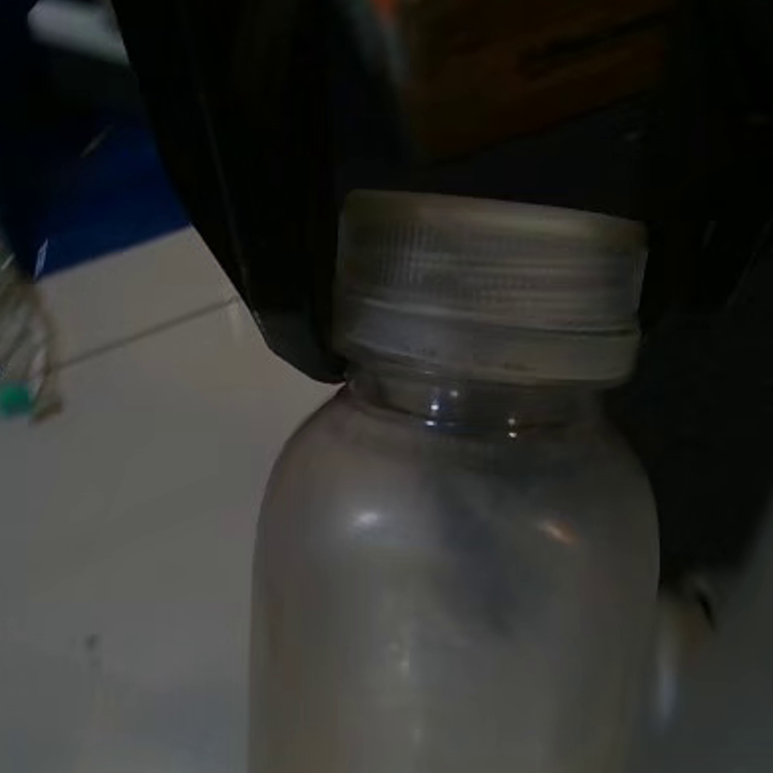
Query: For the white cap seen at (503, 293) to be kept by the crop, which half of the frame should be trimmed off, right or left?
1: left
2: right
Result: 1
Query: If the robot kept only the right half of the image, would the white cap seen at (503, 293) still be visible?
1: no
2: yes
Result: 2
